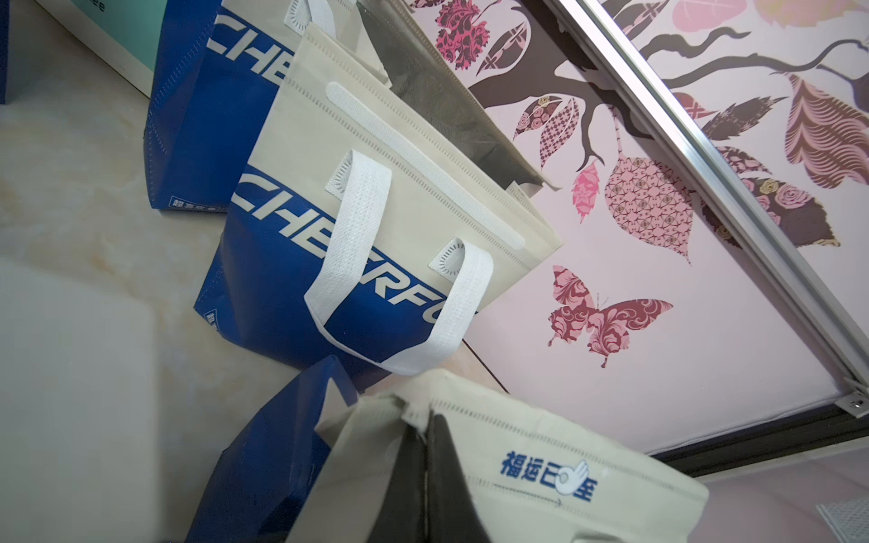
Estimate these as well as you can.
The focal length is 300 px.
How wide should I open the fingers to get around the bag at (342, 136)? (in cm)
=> 17.6 centimetres
